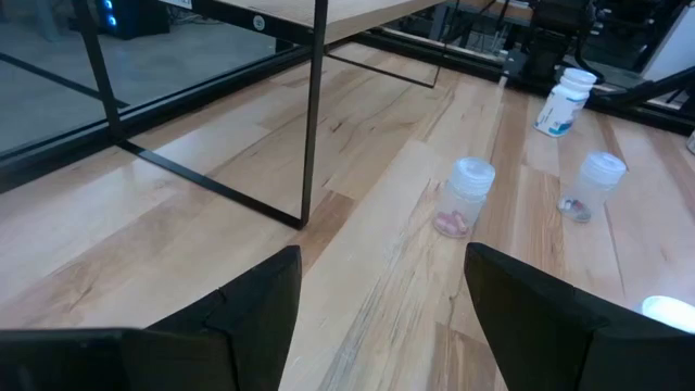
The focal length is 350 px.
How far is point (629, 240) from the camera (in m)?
0.330
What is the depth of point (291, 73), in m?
0.539
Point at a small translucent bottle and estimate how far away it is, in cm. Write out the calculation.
Position in the image: (469, 184)
Edge pixels: (448, 235), (478, 159)
Size in pixels = sqrt((478 - 448)^2 + (235 - 159)^2) = 82 px
Real size: about 6.7 cm
Distance = focal length * real size / size in pixels = 350 * 6.7 / 82 = 28.6 cm
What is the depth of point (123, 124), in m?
0.333
